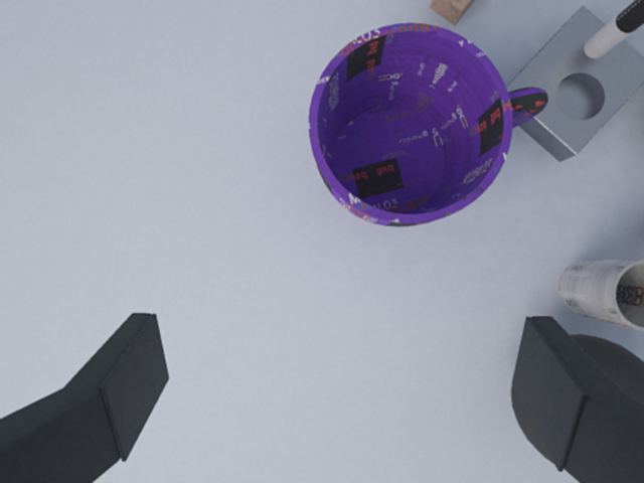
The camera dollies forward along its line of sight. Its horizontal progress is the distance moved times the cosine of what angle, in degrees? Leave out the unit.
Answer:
87
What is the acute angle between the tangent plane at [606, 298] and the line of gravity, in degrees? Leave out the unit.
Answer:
0
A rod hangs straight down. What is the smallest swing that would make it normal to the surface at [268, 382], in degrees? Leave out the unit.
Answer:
0
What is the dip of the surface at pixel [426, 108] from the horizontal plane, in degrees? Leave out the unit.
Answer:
77
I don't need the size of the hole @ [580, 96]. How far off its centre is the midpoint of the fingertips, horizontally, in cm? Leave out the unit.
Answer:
17.5
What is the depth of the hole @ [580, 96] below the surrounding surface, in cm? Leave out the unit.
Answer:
0.8
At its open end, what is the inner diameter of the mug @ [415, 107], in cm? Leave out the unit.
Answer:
7.9
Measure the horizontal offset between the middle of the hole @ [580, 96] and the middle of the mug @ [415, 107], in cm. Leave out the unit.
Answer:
10.7
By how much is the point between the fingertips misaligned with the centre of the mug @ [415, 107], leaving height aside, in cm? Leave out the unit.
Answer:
8.8
